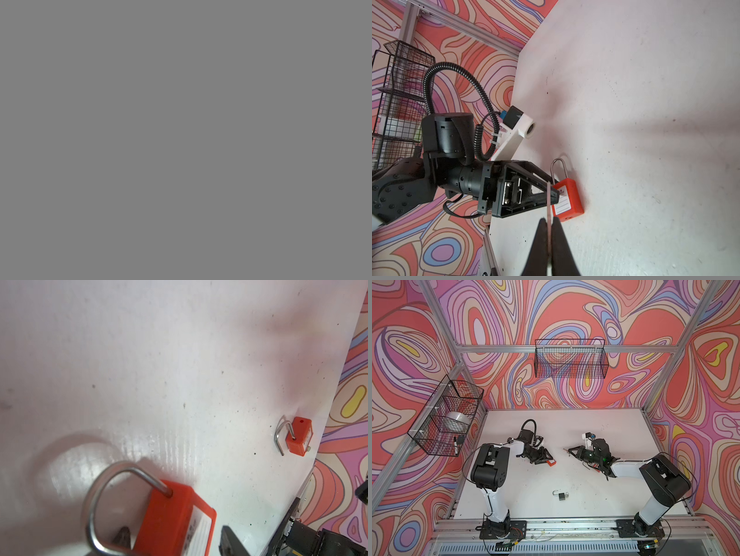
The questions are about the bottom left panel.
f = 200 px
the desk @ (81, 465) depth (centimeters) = 6.8
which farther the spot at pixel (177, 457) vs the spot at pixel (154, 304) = spot at pixel (177, 457)
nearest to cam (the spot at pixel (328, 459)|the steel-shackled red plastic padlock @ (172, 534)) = steel-shackled red plastic padlock @ (172, 534)
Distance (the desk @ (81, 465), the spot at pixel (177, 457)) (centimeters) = 5.2
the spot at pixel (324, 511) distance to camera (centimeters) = 72.2
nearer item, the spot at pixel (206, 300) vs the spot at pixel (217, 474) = spot at pixel (206, 300)
